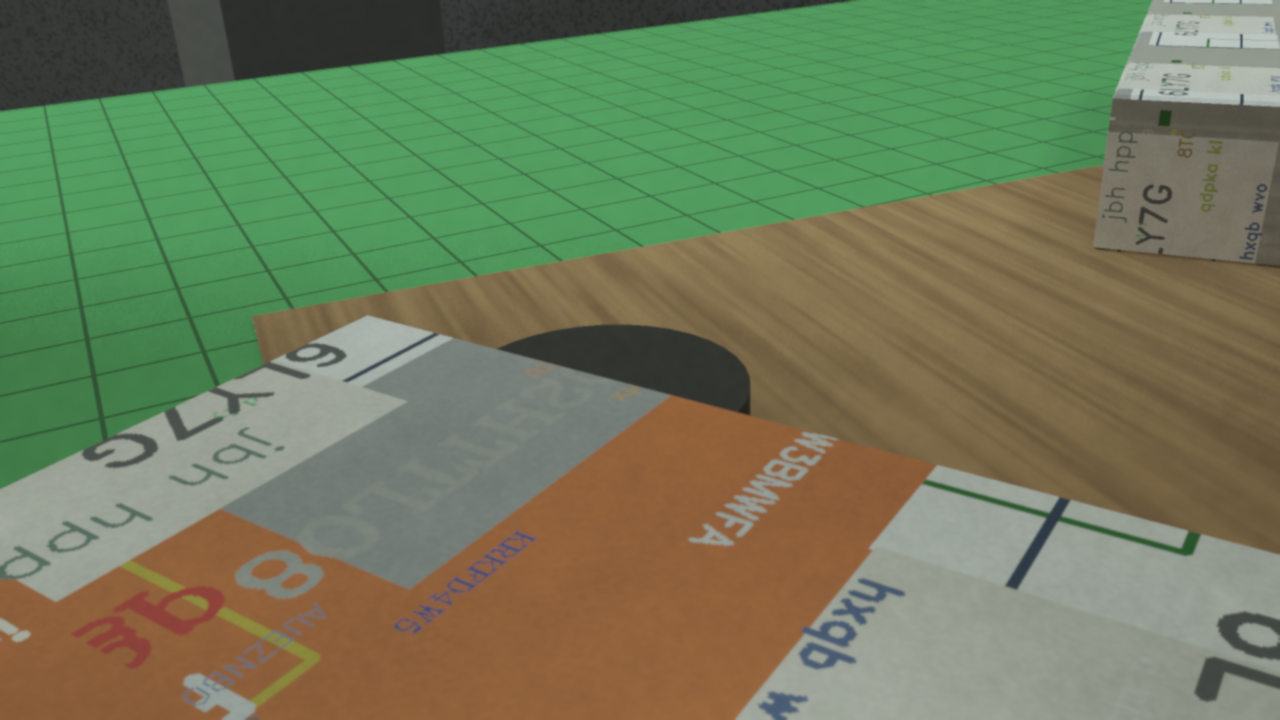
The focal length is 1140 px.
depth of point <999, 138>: 372 mm
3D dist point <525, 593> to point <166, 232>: 255 mm
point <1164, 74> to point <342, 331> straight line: 212 mm
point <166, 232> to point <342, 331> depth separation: 159 mm
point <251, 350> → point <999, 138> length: 247 mm
